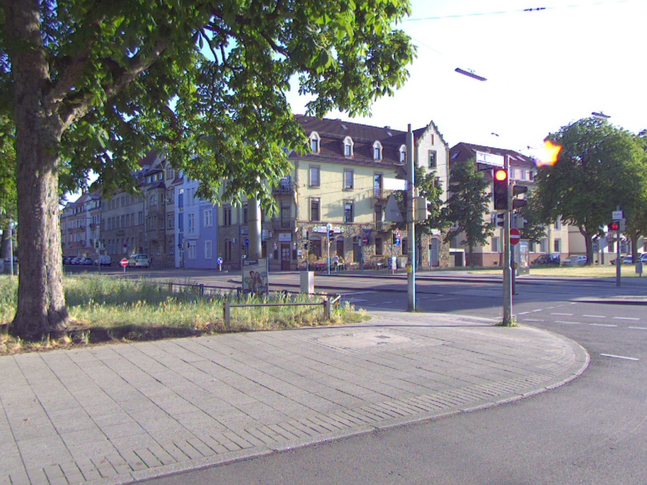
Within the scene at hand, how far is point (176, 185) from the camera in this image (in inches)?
2934

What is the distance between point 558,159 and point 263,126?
57981 mm

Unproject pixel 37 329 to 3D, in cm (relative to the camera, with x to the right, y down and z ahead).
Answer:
(-402, 117, 725)

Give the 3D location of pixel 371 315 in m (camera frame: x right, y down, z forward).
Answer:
(0.96, 1.41, 10.95)

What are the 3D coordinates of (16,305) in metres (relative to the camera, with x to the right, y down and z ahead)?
(-4.34, 0.85, 7.28)

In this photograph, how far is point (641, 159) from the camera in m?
57.8

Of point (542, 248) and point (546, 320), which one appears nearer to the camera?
point (546, 320)

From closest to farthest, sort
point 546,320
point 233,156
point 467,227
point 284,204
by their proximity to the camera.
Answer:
point 233,156, point 546,320, point 467,227, point 284,204

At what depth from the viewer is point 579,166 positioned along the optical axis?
6515 cm

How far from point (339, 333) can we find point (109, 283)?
9.78 m

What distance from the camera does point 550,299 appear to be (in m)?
16.1

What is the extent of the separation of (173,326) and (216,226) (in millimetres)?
57864

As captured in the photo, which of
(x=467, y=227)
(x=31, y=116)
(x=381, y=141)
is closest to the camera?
(x=31, y=116)

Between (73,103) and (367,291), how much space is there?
1351cm

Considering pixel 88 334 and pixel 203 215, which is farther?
pixel 203 215

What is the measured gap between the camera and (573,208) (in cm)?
5945

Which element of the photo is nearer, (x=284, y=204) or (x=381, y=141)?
(x=284, y=204)

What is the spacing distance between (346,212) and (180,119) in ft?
155

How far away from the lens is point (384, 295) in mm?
18269

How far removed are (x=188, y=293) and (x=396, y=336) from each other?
741 centimetres

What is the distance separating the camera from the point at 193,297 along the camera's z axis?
12.6m

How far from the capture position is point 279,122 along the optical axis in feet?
33.0

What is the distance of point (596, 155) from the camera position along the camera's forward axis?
59.9 m
